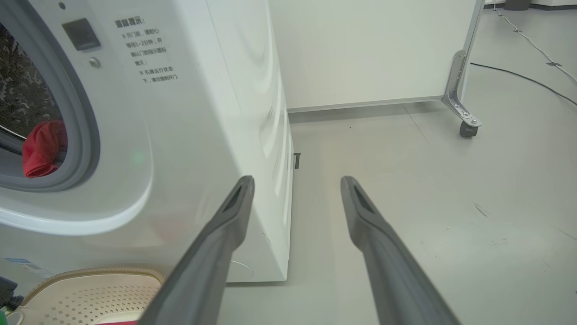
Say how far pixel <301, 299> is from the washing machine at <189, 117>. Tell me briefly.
About 38.2 centimeters apart.
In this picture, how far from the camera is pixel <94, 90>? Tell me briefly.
About 19.8 centimeters from the camera.
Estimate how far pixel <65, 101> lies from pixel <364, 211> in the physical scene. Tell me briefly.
~27.6 centimeters
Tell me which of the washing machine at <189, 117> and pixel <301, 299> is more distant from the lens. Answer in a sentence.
Pixel <301, 299> is further away.
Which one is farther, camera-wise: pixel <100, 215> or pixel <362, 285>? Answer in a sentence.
Pixel <362, 285> lies farther out.
